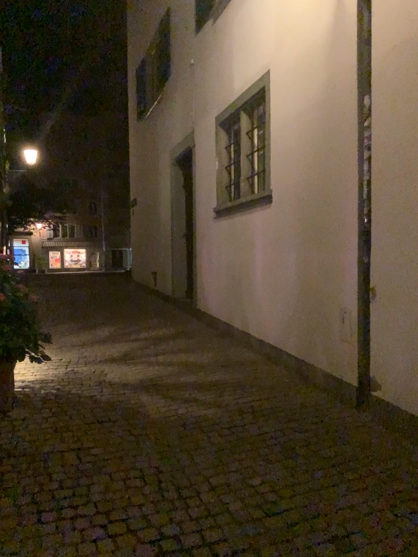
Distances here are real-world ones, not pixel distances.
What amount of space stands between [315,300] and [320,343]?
40 cm

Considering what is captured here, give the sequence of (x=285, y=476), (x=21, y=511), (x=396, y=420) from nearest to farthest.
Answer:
(x=21, y=511), (x=285, y=476), (x=396, y=420)

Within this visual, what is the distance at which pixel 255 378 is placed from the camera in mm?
4551

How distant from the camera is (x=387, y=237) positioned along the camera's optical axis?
11.1 ft

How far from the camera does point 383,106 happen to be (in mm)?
3328

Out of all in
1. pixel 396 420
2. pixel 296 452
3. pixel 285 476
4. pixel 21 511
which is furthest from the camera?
pixel 396 420

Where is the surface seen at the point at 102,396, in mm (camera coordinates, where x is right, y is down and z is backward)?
(-935, 1093, -4105)

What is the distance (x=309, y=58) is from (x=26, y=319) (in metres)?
3.46

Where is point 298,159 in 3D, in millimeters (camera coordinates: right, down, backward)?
(885, -1115, -4559)

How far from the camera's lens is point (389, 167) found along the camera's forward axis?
332cm

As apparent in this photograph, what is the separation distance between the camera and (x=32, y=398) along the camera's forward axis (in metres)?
3.95

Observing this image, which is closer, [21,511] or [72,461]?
[21,511]

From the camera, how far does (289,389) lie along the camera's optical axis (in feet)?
13.8

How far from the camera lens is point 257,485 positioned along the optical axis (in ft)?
8.79

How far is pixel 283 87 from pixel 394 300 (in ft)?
8.76

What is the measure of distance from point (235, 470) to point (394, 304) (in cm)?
160

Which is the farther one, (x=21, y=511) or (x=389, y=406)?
(x=389, y=406)

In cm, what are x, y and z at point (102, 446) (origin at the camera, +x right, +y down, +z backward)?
(-72, 118, -316)

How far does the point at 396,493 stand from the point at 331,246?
2.11 m

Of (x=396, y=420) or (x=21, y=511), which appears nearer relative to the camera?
(x=21, y=511)

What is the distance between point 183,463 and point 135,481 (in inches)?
13.5

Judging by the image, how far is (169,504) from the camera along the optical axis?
250cm

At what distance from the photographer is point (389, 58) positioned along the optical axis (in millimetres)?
3244
